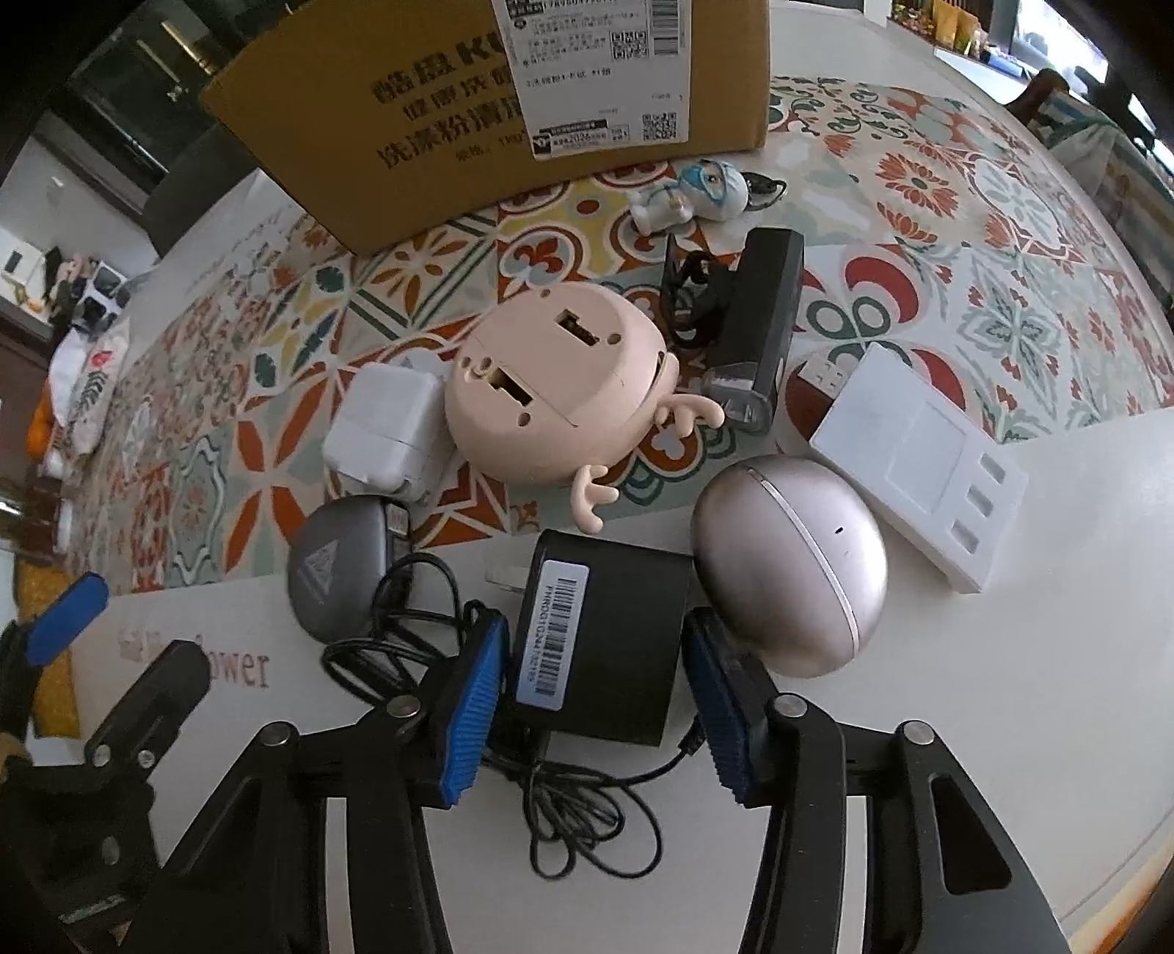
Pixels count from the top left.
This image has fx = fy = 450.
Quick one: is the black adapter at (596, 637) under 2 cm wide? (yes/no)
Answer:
no
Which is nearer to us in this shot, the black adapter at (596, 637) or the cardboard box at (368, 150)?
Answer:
The black adapter is nearer.
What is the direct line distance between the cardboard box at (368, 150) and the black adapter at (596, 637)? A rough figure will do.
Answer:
Estimated: 22 cm.
